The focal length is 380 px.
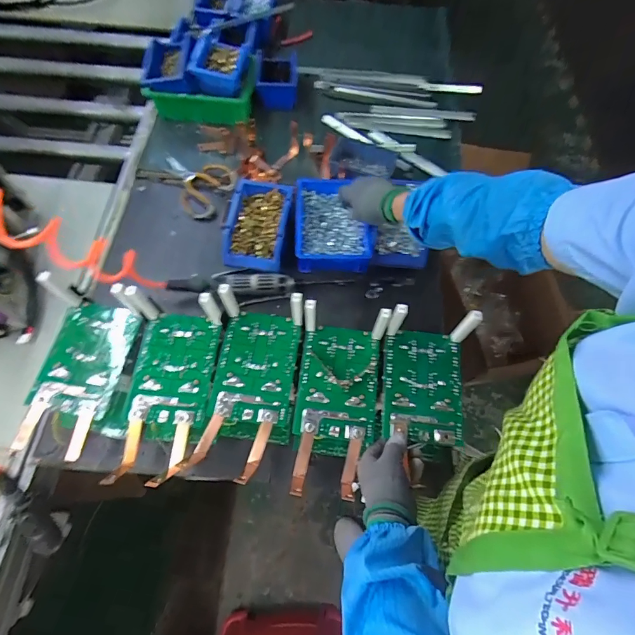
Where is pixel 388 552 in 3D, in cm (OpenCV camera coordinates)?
(6.9, 23.1, 37.1)

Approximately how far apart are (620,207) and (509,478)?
23.7 centimetres

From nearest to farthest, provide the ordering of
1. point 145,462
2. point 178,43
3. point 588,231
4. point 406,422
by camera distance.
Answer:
point 588,231, point 406,422, point 145,462, point 178,43

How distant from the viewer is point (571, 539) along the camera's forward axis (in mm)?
197

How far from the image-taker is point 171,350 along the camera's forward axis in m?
0.56

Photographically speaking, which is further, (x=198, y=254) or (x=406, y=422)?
(x=198, y=254)

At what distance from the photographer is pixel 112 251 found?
80.7 centimetres

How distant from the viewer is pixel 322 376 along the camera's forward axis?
1.812 feet

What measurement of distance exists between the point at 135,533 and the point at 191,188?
0.98m

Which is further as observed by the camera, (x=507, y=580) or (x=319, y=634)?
(x=319, y=634)

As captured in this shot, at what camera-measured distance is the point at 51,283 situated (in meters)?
0.53

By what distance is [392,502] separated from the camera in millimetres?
427

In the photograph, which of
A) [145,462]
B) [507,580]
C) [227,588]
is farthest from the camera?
[227,588]

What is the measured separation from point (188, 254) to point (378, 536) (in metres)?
0.62

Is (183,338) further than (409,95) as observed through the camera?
No

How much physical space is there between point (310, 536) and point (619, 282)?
3.903 feet

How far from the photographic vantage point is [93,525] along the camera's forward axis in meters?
1.06

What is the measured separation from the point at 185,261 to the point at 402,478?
1.936 feet

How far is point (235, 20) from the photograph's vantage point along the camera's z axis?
0.97 m

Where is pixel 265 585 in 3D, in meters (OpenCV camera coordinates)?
(-0.156, 0.807, 1.140)

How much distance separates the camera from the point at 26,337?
70.5cm

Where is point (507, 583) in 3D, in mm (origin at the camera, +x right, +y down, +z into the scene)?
(108, 151, 215)

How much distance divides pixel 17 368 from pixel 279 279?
20.50 inches
